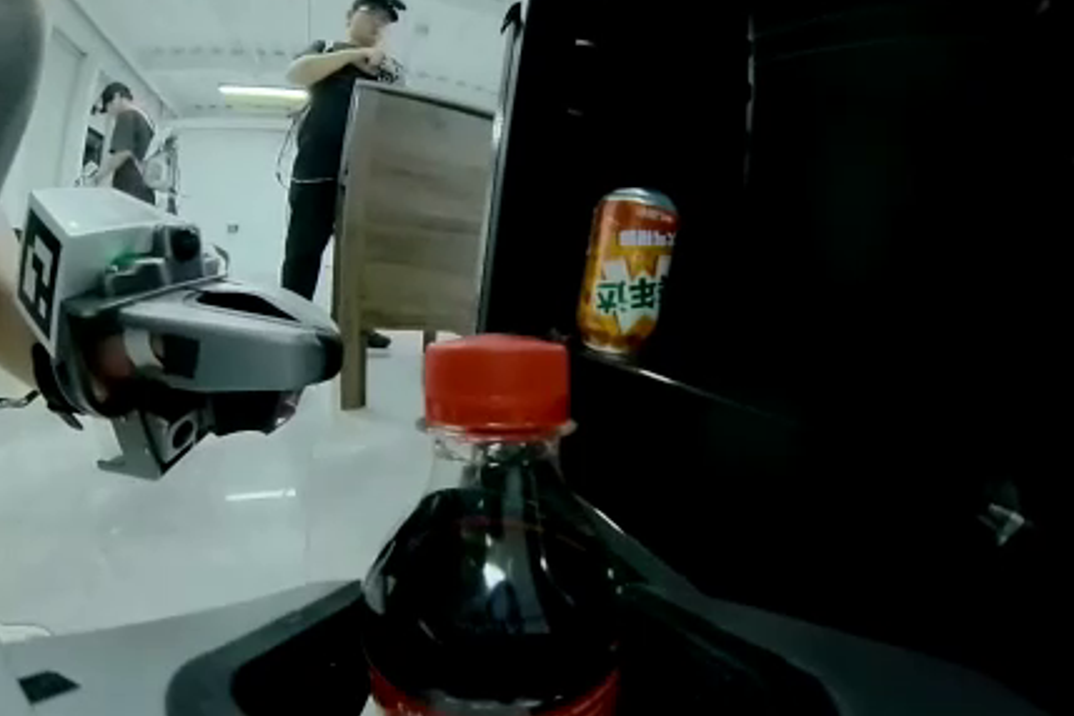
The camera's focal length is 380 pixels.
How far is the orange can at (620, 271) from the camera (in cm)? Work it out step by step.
True size ≈ 5.7 cm
Edges: (587, 265), (663, 279)
Size in pixels = √((663 - 587)² + (279 - 265)²) = 77 px
Depth = focal length × true size / size in pixels = 380 × 5.7 / 77 = 28.1 cm
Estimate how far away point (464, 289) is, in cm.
104.3
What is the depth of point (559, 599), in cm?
7.8
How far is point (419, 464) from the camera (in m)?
0.62
